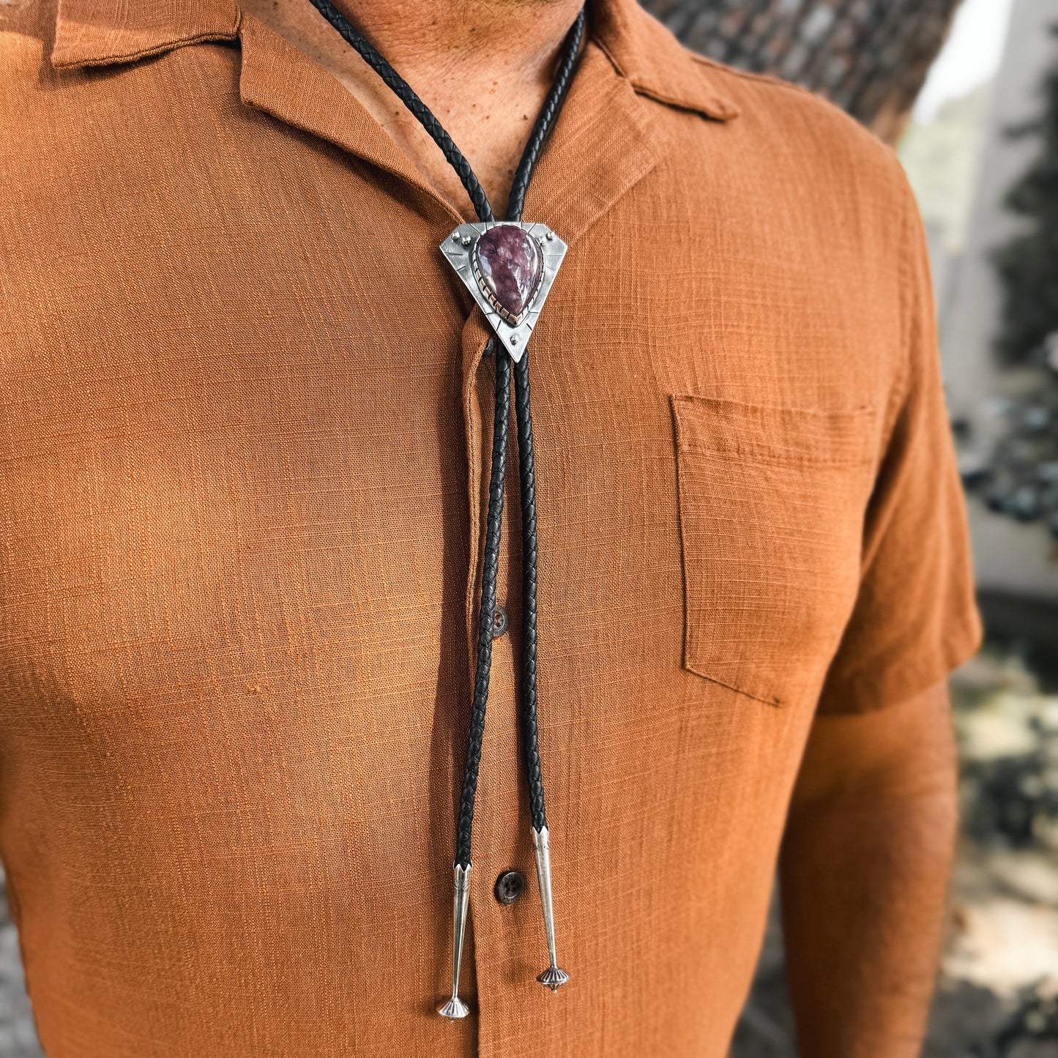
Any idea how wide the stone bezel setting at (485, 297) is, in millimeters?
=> roughly 46 millimeters
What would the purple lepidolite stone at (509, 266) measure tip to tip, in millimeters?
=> roughly 34 millimeters
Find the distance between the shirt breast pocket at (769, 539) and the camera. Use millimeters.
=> roughly 614 millimeters
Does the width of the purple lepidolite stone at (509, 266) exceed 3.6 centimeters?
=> no
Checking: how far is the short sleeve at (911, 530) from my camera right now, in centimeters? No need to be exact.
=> roughly 71 centimeters
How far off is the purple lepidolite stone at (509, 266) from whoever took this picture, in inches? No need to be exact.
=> roughly 22 inches
